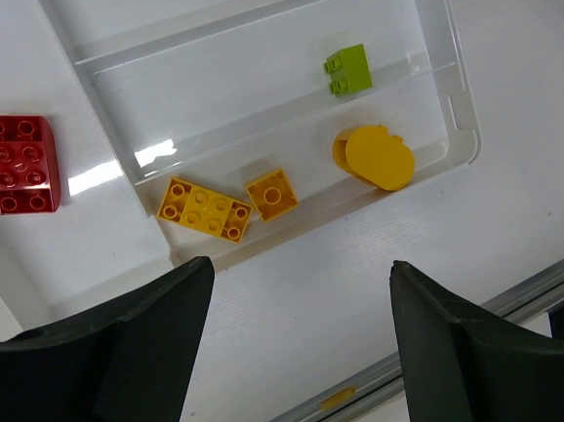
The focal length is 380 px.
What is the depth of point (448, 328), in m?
0.082
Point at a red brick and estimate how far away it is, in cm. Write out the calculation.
Location: (29, 163)
Edges: (30, 116), (30, 212)
Size in pixels = 212 - 116 = 96 px
Actual size ≈ 6.3 cm
Distance from the camera = focal length × actual size / size in pixels = 380 × 6.3 / 96 = 24.9 cm
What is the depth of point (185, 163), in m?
0.289
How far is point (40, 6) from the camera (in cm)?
23.4
